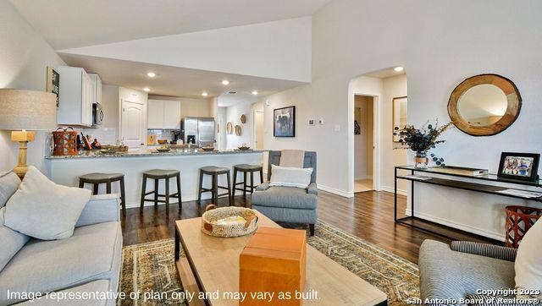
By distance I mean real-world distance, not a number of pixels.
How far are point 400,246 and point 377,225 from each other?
65 centimetres

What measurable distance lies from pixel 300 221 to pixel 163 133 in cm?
601

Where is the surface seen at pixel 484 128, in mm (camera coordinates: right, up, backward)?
(2350, 265, -2896)

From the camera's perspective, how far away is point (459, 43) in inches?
122

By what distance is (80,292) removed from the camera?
1137 millimetres

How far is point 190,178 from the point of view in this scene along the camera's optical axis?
4.50 metres

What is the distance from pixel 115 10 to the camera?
2.88 m

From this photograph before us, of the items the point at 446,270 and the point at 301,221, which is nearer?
the point at 446,270

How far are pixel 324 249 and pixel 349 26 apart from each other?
3.95 m

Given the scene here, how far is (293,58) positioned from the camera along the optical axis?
546cm

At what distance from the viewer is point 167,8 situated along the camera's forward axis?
321cm

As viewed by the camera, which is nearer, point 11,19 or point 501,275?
point 501,275

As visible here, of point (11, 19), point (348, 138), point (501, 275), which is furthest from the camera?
point (348, 138)

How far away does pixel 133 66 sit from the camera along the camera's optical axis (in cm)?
423

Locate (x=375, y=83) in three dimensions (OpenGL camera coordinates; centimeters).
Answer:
(214, 143, -539)

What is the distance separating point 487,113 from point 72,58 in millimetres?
5402

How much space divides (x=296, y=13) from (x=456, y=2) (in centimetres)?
290

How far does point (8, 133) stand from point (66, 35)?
142 centimetres

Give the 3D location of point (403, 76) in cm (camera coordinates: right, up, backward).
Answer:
(254, 147, -504)

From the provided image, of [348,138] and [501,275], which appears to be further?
[348,138]

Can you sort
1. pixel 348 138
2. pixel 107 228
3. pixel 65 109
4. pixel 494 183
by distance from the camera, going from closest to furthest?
pixel 107 228
pixel 494 183
pixel 65 109
pixel 348 138

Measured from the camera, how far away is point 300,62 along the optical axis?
5543 mm

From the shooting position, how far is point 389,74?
5105 millimetres
